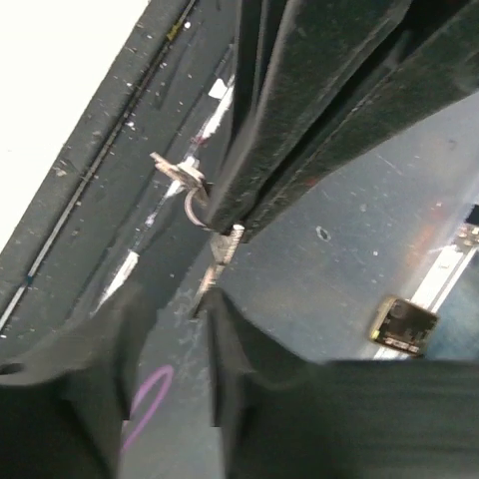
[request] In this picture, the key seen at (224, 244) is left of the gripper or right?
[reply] right
